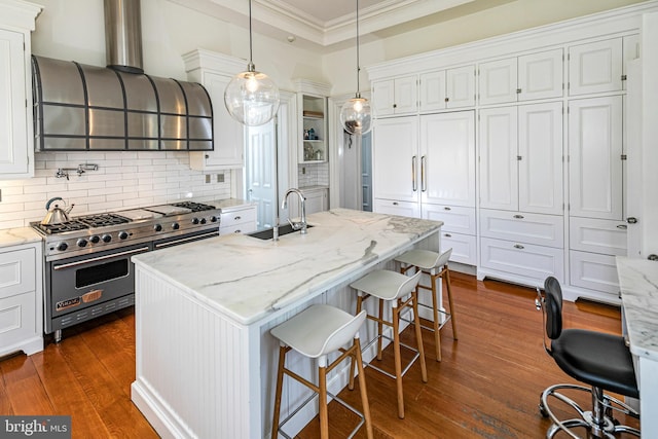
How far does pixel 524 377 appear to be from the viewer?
2.44 m

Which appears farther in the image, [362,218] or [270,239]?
[362,218]

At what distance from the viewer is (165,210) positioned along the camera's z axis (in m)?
3.76

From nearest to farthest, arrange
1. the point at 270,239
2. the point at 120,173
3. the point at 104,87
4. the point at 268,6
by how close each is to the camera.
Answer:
the point at 270,239, the point at 104,87, the point at 120,173, the point at 268,6

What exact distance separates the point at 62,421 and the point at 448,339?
2.65 m

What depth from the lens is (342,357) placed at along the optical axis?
177 cm

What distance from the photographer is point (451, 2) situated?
424 cm

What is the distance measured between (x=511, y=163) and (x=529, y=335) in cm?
191

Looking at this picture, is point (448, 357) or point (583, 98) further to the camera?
point (583, 98)

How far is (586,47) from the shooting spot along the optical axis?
348cm

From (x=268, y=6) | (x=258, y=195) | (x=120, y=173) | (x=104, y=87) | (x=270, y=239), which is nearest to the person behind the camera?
(x=270, y=239)

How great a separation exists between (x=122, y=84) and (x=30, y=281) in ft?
5.92

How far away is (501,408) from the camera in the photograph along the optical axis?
2145 millimetres

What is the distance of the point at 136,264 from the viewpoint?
6.78 feet

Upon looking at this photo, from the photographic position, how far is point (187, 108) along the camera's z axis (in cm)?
378

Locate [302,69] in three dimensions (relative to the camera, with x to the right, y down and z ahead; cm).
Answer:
(-41, -235, 572)

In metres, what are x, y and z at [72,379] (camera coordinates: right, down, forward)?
(-1.72, 1.08, 2.45)

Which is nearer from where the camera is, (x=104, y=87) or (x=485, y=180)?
(x=104, y=87)

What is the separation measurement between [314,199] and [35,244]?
3.84m

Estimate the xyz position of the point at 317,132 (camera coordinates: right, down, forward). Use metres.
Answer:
(-0.20, -1.46, 6.10)

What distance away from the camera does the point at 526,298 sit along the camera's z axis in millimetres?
3783

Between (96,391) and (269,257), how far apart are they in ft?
4.80

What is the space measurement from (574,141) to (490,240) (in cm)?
132
